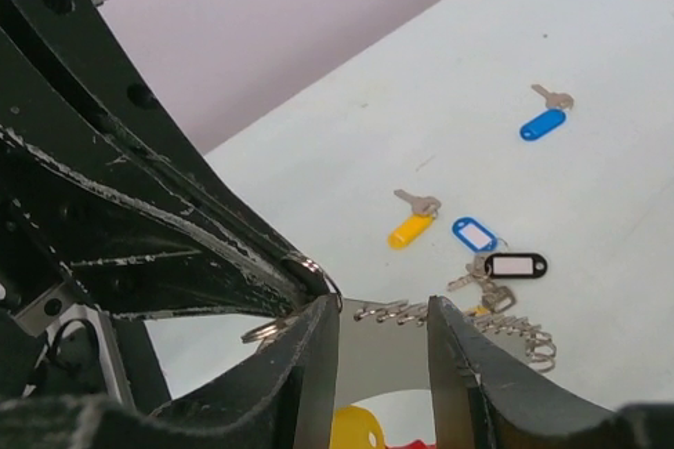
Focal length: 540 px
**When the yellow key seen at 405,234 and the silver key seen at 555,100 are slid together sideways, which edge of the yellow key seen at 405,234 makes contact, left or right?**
right

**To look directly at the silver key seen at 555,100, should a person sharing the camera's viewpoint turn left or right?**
right

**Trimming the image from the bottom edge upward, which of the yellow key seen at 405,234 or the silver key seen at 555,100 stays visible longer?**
the silver key

